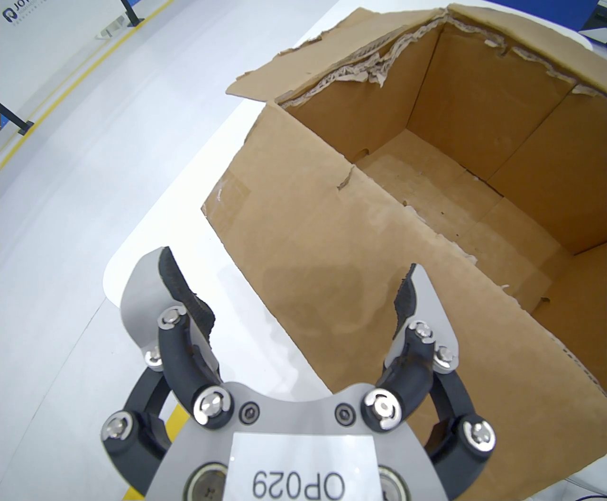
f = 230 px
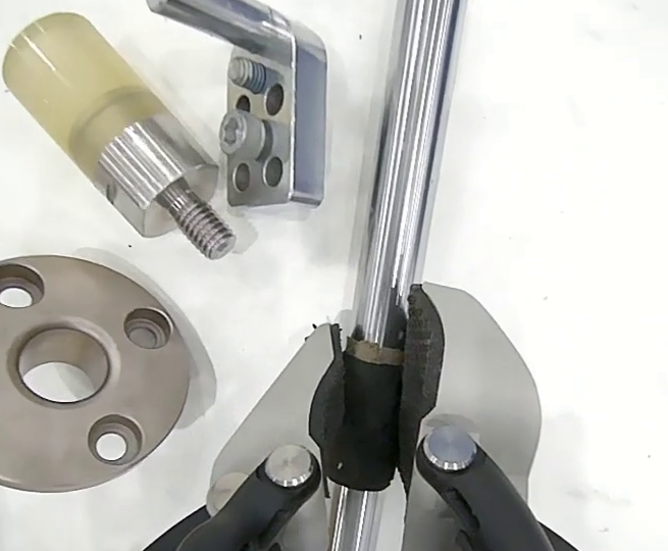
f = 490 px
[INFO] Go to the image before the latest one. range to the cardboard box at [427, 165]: 32.8 cm
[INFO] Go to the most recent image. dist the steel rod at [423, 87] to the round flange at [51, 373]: 12.2 cm
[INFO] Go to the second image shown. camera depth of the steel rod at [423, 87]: 12.1 cm
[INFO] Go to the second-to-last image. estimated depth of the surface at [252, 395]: 6.4 cm
